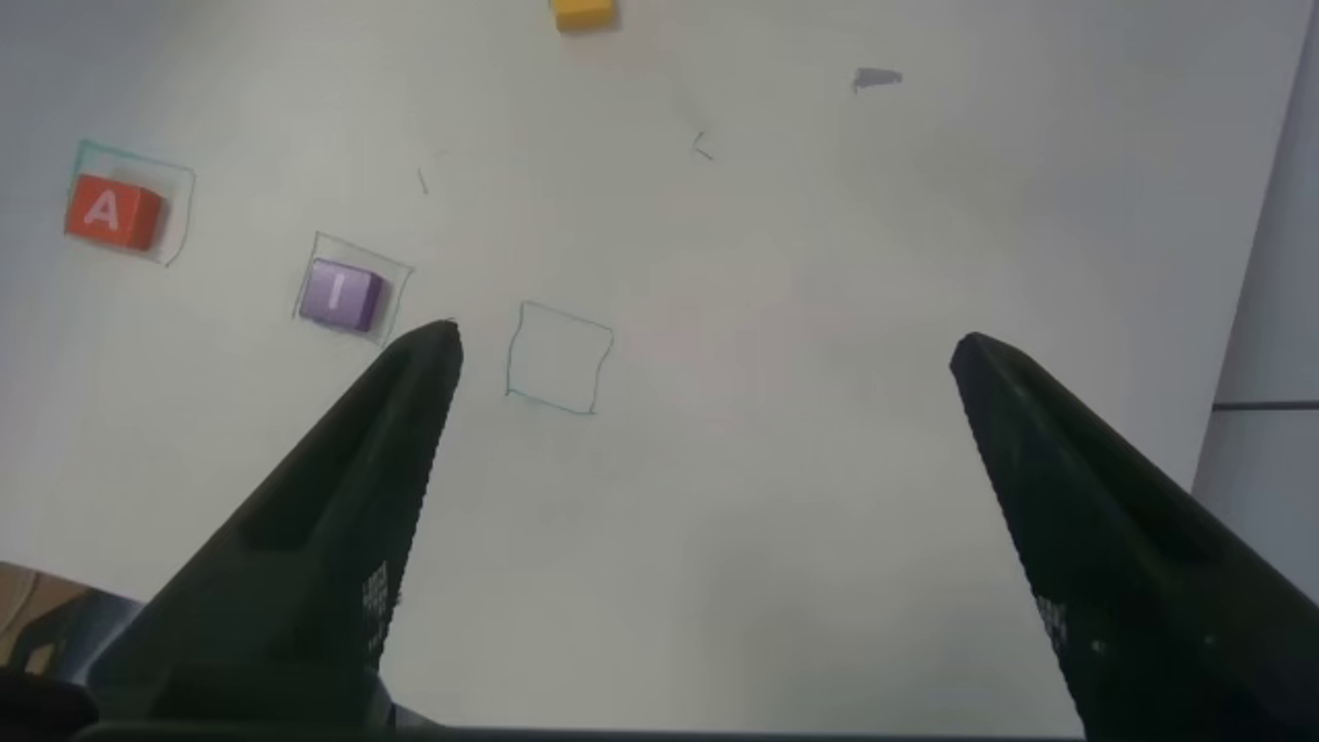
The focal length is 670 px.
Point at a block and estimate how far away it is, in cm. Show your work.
Position in the image: (112, 215)
Opposite edges: (106, 241), (121, 181)
Size in the image = √((121 − 106)² + (241 − 181)²) = 62 px
Actual size ≈ 3.0 cm
Distance = focal length × actual size ÷ size in the image = 670 × 3.0 ÷ 62 = 32.4 cm
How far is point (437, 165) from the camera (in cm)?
34.6
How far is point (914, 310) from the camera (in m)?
0.364
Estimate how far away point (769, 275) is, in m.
0.359
